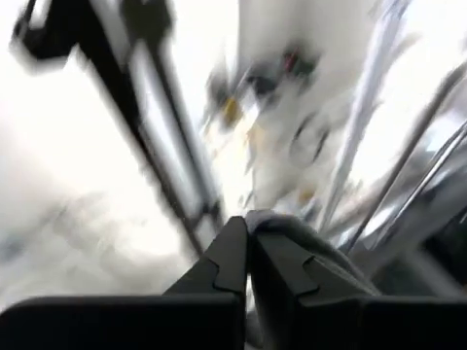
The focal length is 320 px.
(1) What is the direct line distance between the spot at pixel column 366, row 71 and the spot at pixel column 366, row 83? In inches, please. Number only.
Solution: 5.3
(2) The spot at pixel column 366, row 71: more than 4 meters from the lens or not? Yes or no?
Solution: No.
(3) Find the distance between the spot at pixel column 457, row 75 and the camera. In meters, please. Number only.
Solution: 3.335
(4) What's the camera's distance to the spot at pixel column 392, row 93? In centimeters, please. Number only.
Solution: 315.4
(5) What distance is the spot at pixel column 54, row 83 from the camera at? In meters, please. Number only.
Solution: 1.290
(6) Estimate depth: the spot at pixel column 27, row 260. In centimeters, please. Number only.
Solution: 229.7
